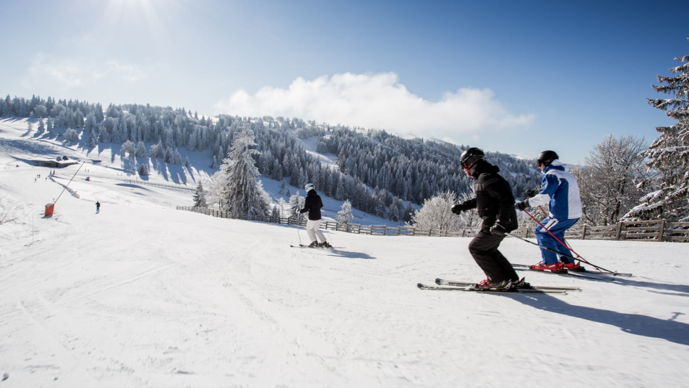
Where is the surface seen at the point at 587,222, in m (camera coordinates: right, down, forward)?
(20.84, 2.43, 25.15)

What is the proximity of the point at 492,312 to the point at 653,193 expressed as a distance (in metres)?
18.4

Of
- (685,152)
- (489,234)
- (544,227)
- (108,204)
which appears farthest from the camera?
(108,204)

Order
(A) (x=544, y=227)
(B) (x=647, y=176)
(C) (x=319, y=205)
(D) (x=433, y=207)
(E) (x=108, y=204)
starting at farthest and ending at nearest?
1. (D) (x=433, y=207)
2. (E) (x=108, y=204)
3. (B) (x=647, y=176)
4. (C) (x=319, y=205)
5. (A) (x=544, y=227)

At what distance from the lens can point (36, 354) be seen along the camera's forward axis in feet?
7.17

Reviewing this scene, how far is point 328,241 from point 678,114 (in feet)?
56.3

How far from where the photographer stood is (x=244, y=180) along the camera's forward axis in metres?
31.6

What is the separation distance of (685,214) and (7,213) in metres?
33.8

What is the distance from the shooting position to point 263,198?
110ft

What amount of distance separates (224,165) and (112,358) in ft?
106

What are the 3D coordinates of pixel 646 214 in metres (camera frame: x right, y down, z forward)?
(15.31, 1.06, 14.91)

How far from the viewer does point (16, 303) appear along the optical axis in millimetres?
3236

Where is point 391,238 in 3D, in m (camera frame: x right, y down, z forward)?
(2.10, 1.99, 12.98)

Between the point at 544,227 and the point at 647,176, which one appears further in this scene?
the point at 647,176

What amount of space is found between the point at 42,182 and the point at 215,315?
62712 millimetres

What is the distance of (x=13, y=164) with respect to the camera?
69.1 meters

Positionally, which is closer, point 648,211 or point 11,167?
point 648,211

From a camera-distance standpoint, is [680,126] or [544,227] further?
[680,126]

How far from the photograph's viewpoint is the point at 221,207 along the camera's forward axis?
3302cm

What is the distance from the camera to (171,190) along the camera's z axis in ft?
232

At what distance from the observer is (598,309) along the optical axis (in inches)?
134

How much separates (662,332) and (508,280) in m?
1.44

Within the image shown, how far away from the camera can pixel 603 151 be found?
2486 cm
